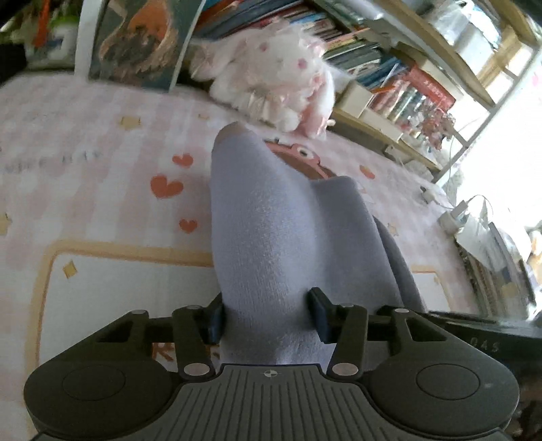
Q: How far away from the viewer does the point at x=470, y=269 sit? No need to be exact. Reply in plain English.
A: The distance from the camera to the point at x=470, y=269 is 16 inches.
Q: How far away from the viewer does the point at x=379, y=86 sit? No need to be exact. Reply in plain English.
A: The distance from the camera to the point at x=379, y=86 is 19 inches.
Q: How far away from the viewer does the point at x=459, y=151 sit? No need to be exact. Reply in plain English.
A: The distance from the camera to the point at x=459, y=151 is 22 inches.
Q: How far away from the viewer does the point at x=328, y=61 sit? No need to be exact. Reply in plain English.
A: The distance from the camera to the point at x=328, y=61 is 17 inches.
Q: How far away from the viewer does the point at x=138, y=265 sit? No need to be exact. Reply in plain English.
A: The distance from the camera to the point at x=138, y=265 is 7 inches.
